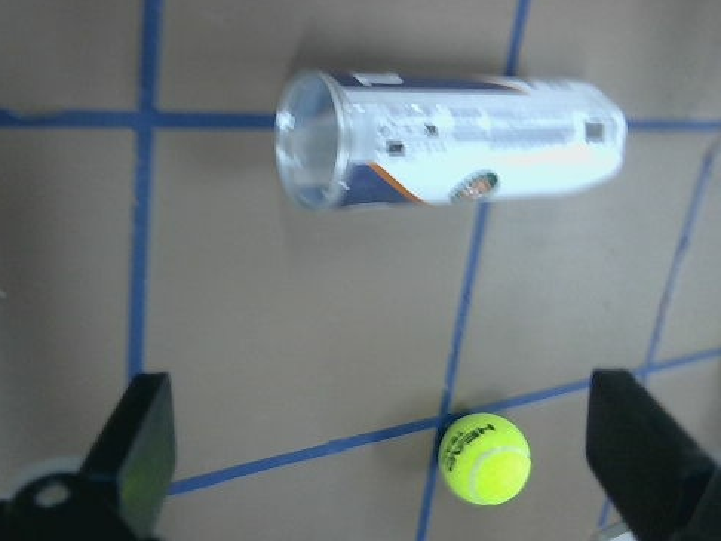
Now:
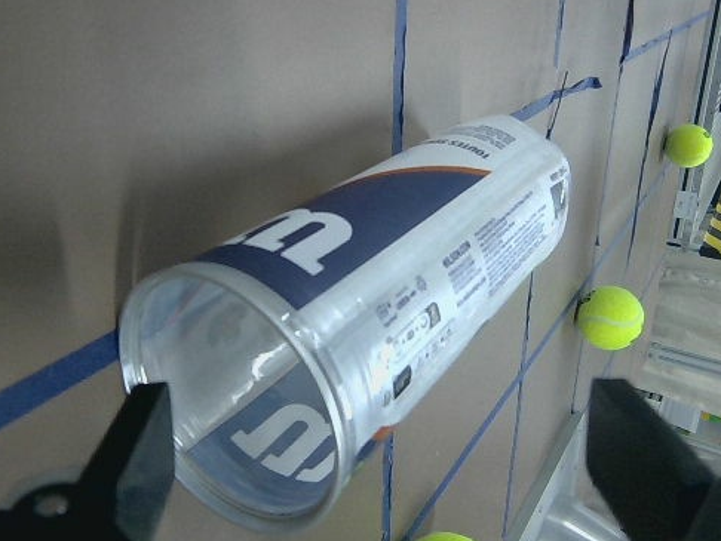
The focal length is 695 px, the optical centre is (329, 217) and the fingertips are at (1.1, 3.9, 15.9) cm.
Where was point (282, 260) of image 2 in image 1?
[352, 77]
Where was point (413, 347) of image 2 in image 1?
[409, 138]
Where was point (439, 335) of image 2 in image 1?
[434, 146]
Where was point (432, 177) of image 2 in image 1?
[480, 82]
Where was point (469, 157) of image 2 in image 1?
[521, 86]
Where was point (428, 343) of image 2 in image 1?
[423, 144]
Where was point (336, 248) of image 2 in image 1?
[387, 83]
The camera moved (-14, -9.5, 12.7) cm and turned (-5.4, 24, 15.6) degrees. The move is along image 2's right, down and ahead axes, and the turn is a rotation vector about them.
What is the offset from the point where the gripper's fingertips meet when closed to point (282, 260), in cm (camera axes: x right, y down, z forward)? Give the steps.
Same point in image 1: (352, 77)
Lens distortion: small
Without the rotation = (352, 77) rotated by (5.4, -24, -15.6) degrees = (-8, 33)
Disparity in x = -8 - 282 = -290 px
Pixels from centre = -8 - 329 = -337 px
Depth = (focal length * move right - pixels from centre * move ahead) / disparity = (695 * (-14) - (-337) * 12.7) / (-290) = (-9730 - (-4279.9)) / (-290) = -5450.1 / (-290) = 18.8 cm
Right of the camera = (x - centre x) * depth / focal length = (282 - 329) * 18.8 / 695 = -1.3 cm
Down from the camera = (y - centre y) * depth / focal length = (260 - 217) * 18.8 / 695 = 1.2 cm
Offset = (right, down, depth) - fingertips = (-1.3, 1.2, 18.8) - (1.1, 3.9, 15.9) = (-2.4, -2.7, 2.9) cm
Between the fingers? no
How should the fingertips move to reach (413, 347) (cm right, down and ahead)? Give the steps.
Same point in image 1: (409, 138)
Lens distortion: small
Without the rotation = (409, 138) rotated by (5.4, -24, -15.6) degrees = (77, 87)
Disparity in x = 77 - 413 = -336 px
Pixels from centre = 77 - 329 = -252 px
Depth = (focal length * move right - pixels from centre * move ahead) / disparity = (695 * (-14) - (-252) * 12.7) / (-336) = (-9730 - (-3200.4)) / (-336) = -6529.6 / (-336) = 19.4 cm
Right of the camera = (x - centre x) * depth / focal length = (413 - 329) * 19.4 / 695 = 2.3 cm
Down from the camera = (y - centre y) * depth / focal length = (347 - 217) * 19.4 / 695 = 3.6 cm
Offset = (right, down, depth) - fingertips = (2.3, 3.6, 19.4) - (1.1, 3.9, 15.9) = (1.2, -0.3, 3.5) cm
Between the fingers? no
